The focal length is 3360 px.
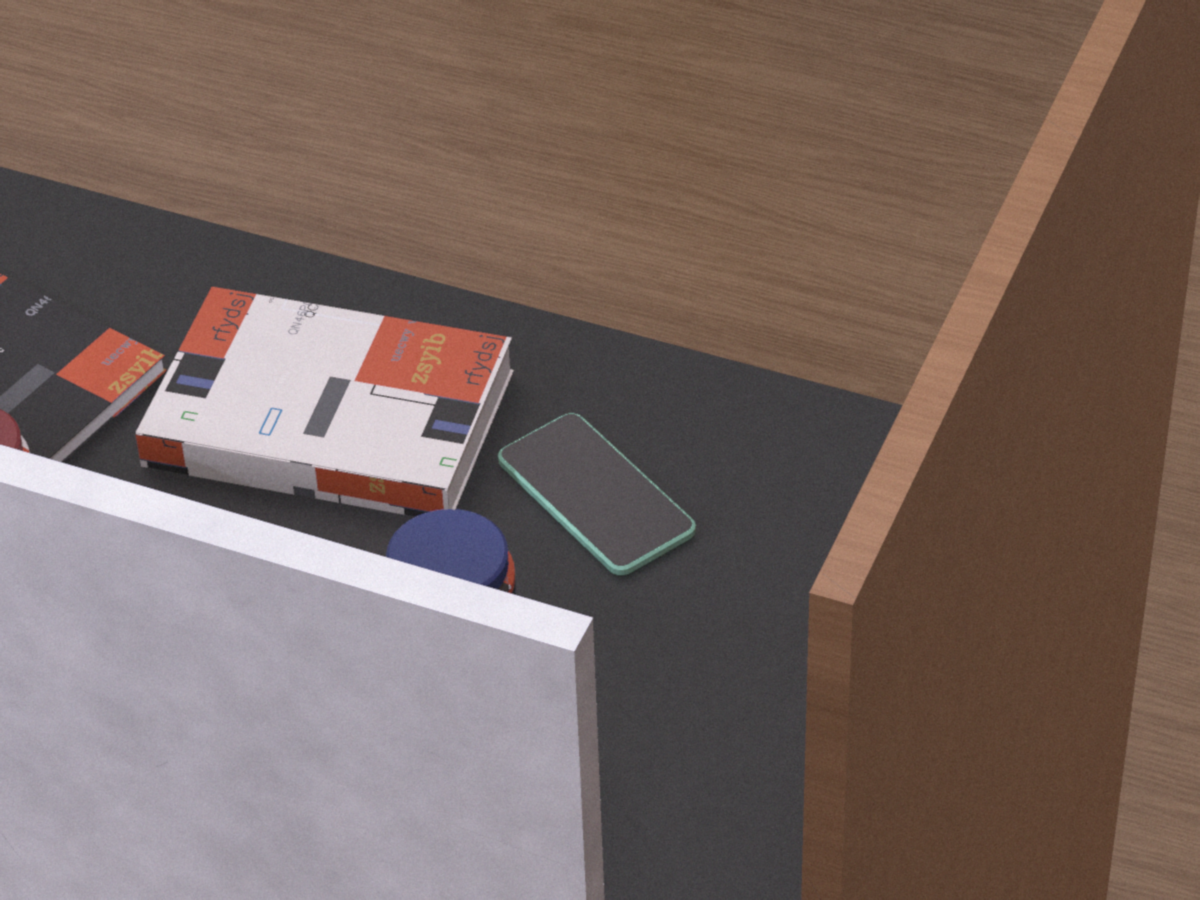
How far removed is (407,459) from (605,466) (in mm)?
135

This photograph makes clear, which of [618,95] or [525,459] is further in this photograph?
[618,95]

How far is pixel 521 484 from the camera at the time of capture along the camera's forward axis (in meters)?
2.282

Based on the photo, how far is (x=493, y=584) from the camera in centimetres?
202.4

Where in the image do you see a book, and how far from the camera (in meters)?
(326,403), 2.301 meters

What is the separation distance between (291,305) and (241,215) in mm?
1395

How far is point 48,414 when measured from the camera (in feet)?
7.628

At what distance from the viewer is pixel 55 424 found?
2318mm

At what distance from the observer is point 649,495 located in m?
2.264

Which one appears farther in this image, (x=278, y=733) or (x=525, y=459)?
(x=525, y=459)

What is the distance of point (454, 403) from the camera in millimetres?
2298

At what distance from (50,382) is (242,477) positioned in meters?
0.166

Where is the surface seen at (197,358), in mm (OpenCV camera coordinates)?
(-280, -64, 2336)

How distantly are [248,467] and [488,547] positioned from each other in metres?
0.298

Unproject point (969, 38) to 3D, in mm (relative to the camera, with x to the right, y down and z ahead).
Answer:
(433, -482, 3934)

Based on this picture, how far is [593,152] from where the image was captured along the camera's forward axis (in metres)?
3.807

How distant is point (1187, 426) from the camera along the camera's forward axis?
11.394 ft

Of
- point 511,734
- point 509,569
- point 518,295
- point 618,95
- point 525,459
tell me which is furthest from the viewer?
point 618,95
